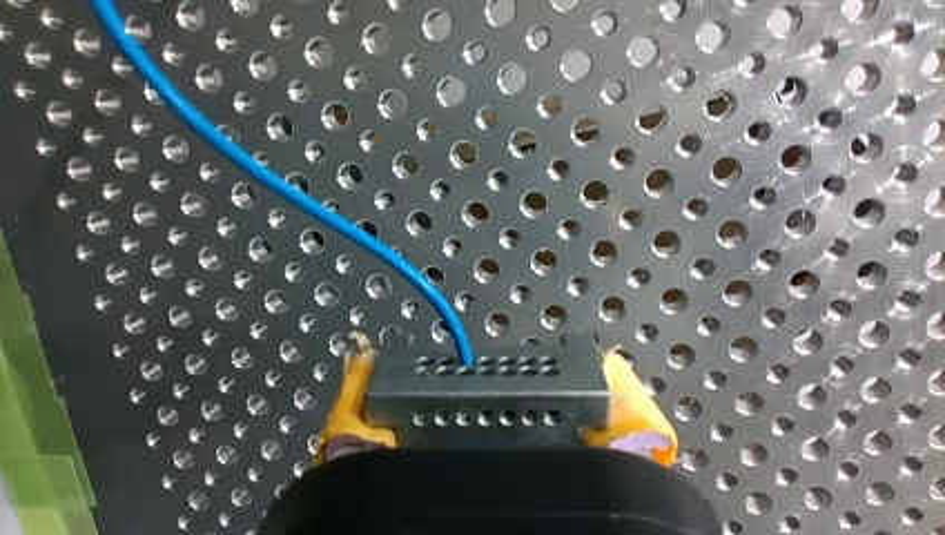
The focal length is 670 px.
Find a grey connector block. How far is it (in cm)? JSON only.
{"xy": [491, 375], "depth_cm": 11.6}
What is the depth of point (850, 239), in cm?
21.0
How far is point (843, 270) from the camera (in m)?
0.213
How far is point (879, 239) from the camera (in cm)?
20.8
